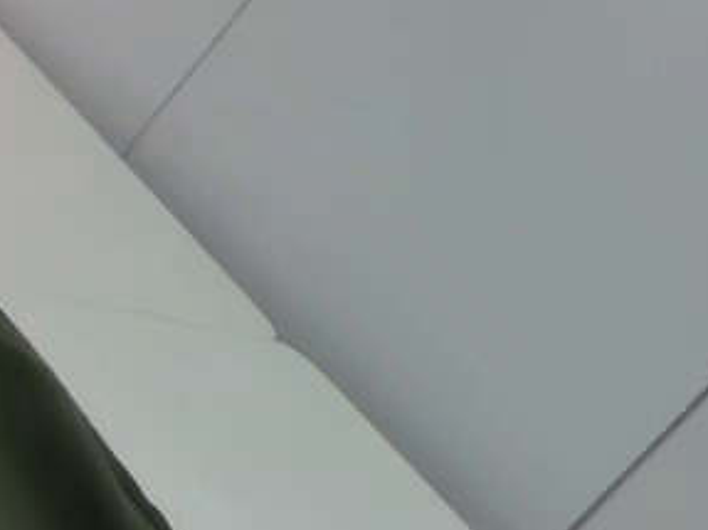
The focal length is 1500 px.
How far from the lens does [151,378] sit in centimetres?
68.4

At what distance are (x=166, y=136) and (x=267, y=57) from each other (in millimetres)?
88

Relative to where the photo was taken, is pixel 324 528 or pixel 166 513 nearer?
pixel 166 513

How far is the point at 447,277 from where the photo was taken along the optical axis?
0.934 meters

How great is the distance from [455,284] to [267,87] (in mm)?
186

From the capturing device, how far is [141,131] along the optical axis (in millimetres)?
1027

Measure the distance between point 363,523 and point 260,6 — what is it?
0.408m

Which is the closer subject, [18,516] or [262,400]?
[18,516]

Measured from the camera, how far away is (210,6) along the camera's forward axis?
3.336 feet

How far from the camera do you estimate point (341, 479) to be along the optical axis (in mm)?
761

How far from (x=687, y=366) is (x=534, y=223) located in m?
0.127

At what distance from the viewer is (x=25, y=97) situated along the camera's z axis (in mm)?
944

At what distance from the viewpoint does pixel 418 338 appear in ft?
3.074

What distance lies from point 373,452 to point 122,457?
284 mm

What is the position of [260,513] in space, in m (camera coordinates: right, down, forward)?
(-0.040, 0.108, 0.642)

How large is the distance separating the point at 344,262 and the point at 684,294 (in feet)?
0.711

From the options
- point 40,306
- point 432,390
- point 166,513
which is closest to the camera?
point 166,513

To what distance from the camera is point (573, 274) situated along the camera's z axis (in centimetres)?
90.4

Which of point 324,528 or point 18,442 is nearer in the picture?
point 18,442

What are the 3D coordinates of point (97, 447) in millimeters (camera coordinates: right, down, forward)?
(-88, 63, 514)

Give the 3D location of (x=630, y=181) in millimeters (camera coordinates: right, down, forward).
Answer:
(164, -49, 896)

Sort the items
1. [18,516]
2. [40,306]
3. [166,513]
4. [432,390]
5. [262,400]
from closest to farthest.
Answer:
[18,516] → [166,513] → [40,306] → [262,400] → [432,390]

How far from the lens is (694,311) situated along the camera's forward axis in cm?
87.4
